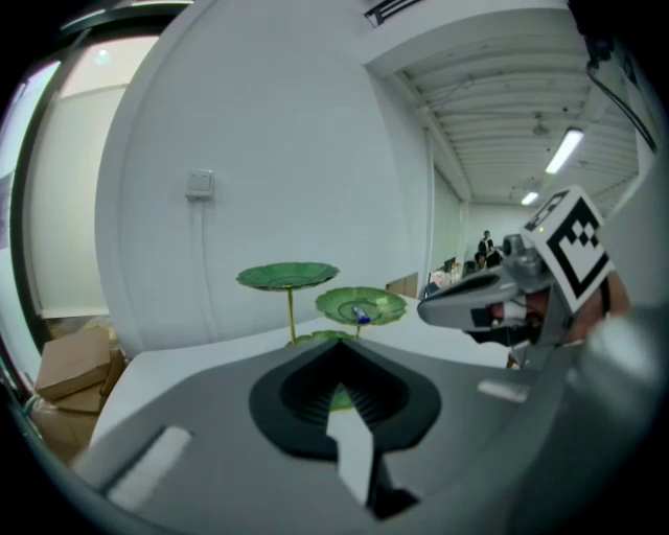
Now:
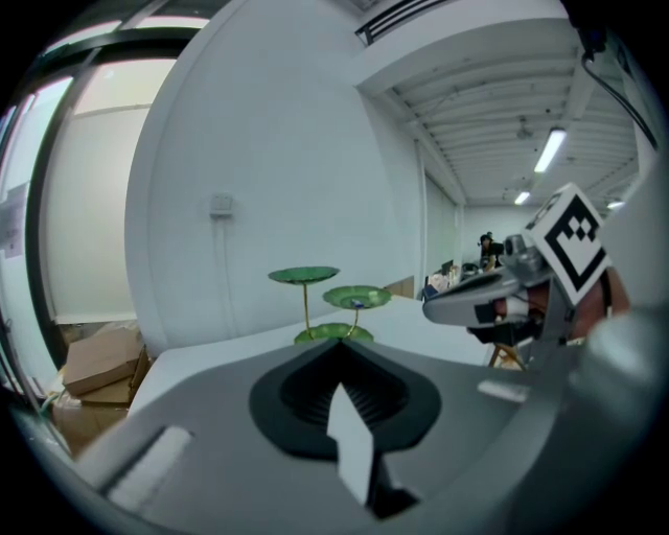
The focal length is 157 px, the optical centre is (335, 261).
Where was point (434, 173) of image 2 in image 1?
[442, 166]
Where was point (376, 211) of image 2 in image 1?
[382, 201]
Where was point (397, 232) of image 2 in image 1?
[403, 225]
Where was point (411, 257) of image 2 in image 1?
[416, 253]
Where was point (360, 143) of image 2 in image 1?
[367, 125]
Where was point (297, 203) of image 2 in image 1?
[291, 185]
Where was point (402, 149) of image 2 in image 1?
[412, 138]
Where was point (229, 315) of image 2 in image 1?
[209, 314]
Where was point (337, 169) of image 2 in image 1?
[340, 150]
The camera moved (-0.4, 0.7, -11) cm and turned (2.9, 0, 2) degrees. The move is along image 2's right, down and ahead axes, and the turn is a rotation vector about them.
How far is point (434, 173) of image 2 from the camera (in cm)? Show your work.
Match in image 1: (442, 166)
Lens distortion: too large to triangulate
Estimated depth ≈ 248.7 cm
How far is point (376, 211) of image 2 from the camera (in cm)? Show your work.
Match in image 1: (382, 201)
Lens distortion: small
With the camera's turn undone = (382, 201) rotated by (-2.9, 0, -2) degrees = (379, 208)
Shift in x = 379 - 376 = 3 px, too small to triangulate
Estimated depth ≈ 112.0 cm
